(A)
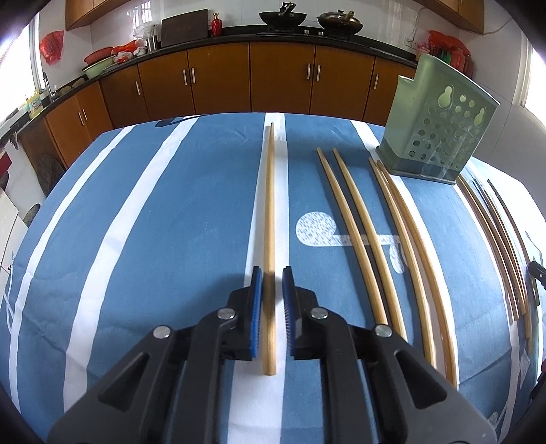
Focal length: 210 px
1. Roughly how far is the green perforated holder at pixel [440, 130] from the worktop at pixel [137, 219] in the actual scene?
31.4 cm
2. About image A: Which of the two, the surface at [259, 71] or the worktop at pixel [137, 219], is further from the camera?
the surface at [259, 71]
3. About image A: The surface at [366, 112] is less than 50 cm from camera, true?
no
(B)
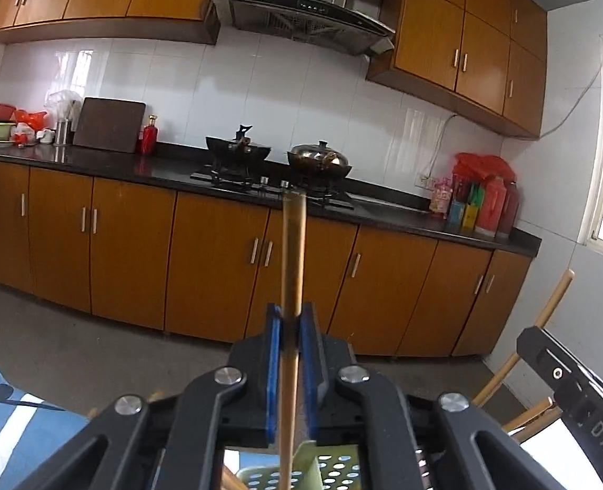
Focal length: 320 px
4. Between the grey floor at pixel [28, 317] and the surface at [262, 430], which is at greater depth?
the grey floor at pixel [28, 317]
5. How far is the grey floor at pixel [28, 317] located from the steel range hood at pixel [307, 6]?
195.7 cm
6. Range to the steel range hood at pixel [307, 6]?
113.1 cm
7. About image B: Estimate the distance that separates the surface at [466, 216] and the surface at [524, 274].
51.8 cm
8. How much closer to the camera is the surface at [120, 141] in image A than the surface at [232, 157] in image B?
110.6 cm
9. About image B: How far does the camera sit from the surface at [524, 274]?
158.7 cm
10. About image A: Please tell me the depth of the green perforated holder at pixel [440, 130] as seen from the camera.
15.3 cm
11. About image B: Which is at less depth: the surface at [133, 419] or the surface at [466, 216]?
the surface at [133, 419]
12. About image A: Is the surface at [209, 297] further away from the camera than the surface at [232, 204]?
no
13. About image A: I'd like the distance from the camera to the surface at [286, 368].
9.5 cm
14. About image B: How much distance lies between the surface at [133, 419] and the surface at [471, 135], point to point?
230.2 cm
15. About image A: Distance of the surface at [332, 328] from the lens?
6.2 cm
